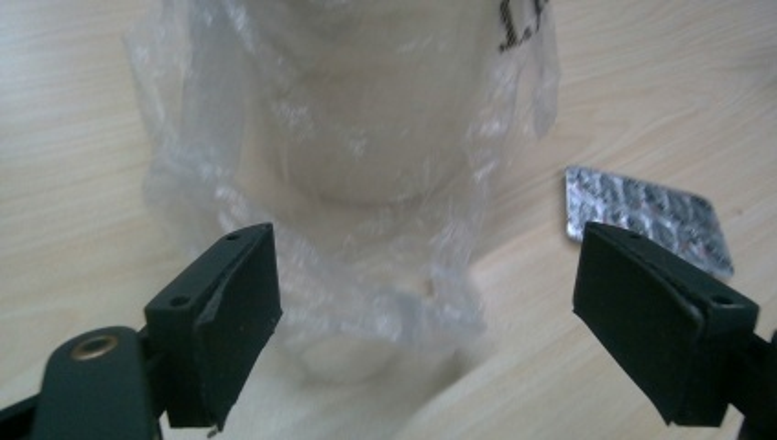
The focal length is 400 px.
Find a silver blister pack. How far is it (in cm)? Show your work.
Position in the image: (645, 215)
Endpoints: (565, 199), (724, 241)
Size in pixels = √((724 − 565)² + (241 − 199)²) = 164 px
Real size ≈ 8.4 cm
Distance from the camera = focal length × real size / size in pixels = 400 × 8.4 / 164 = 20.5 cm
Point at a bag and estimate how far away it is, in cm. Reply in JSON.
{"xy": [367, 228], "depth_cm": 20.0}
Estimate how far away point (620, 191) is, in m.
0.22
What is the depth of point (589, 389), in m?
0.16
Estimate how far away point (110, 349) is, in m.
0.06
